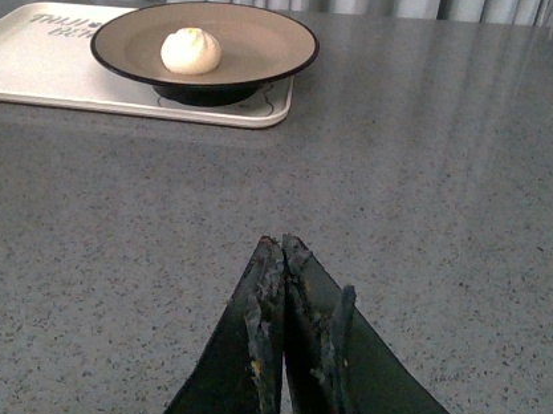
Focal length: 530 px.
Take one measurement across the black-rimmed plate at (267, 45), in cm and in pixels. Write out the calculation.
True size ≈ 20.7 cm
Opposite edges: (93, 54), (316, 54)
Size in pixels = 316 - 93 = 223 px
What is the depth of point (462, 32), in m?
0.693
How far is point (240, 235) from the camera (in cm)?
34.7
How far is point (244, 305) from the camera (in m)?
0.077
